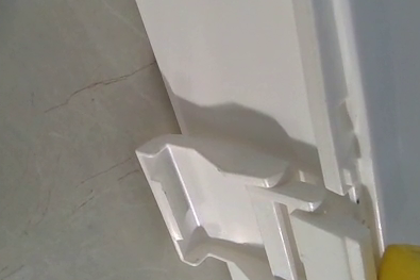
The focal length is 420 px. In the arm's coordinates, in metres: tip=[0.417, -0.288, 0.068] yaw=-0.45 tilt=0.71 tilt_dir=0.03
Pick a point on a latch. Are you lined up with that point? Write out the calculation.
Latch: at (203, 204)
Where the gripper would land, going straight down: (80, 209)
Offset right in the picture: about 0.031 m
Offset up in the picture: about 0.000 m
Picture right, in the arm's axes = (cos(yaw), sin(yaw)) = (cos(-0.45), sin(-0.45)) = (0.900, -0.435)
Picture up, in the arm's axes = (-sin(yaw), cos(yaw)) = (0.435, 0.900)
Move = offset right * picture right + offset up * picture up = 0.031 * (0.900, -0.435) + 0.000 * (0.435, 0.900) = (0.028, -0.013) m
Goal = tip + move = (0.417, -0.288) + (0.028, -0.013) = (0.445, -0.301) m
Distance to move = sqrt(0.028^2 + (-0.013)^2) = 0.031 m
Lined up (within 0.02 m)? 0.031 >= 0.02, so no
